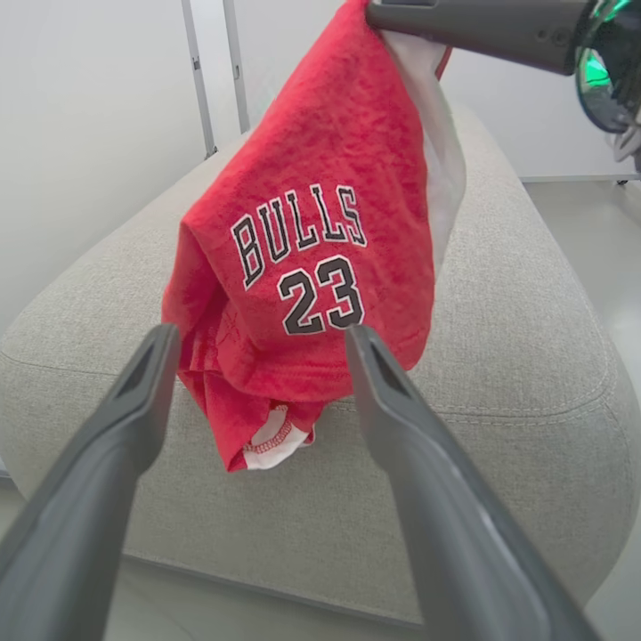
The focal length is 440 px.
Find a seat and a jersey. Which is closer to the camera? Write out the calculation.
Seat: pixel (507, 338), depth ≈ 29.3 cm
Jersey: pixel (319, 250), depth ≈ 17.4 cm
Compare the depths: 17.4 < 29.3
Closer to the camera: jersey
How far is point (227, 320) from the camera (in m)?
0.184
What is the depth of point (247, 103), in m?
1.420
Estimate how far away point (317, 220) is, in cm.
17.4
